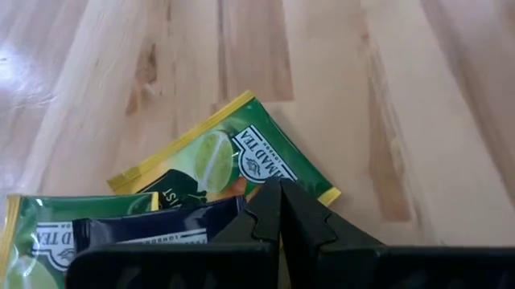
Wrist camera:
If the gripper needs to reach the dark blue sachet at (154, 229), does it go right or left from the camera's viewpoint?
1) left
2) right
Answer: 1)
After spinning the image a full circle, would the dark blue sachet at (154, 229) lie right or left of centre?
1) left
2) right
Answer: 1)
